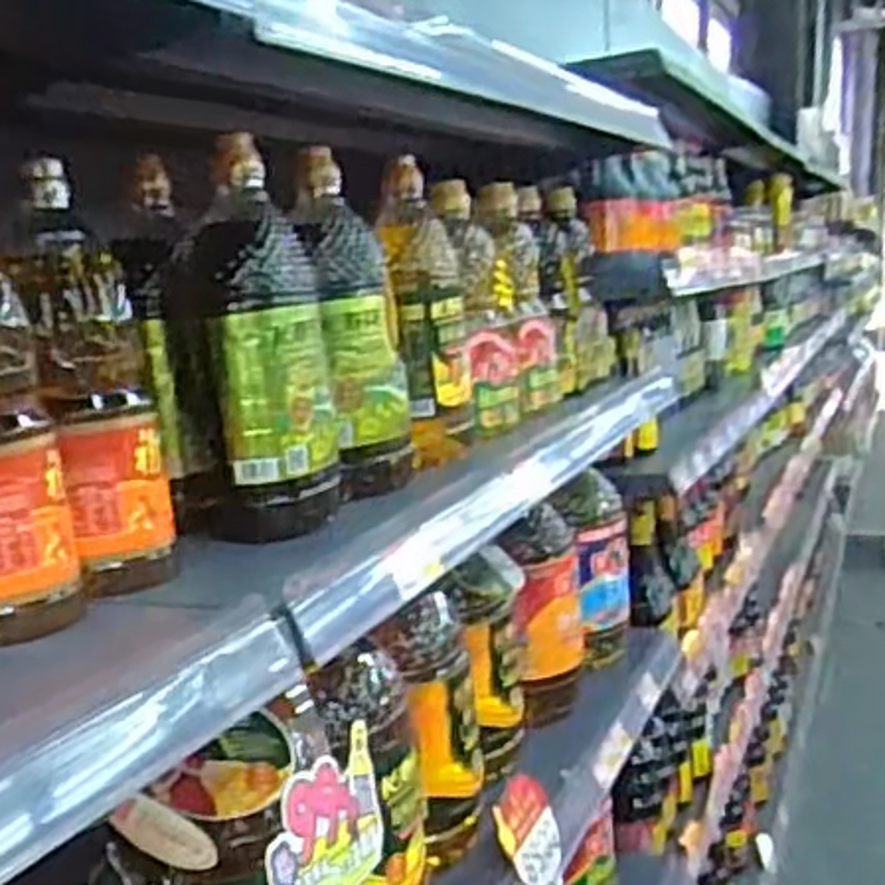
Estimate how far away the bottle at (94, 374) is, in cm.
73.8
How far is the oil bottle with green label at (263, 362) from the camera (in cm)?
85.3
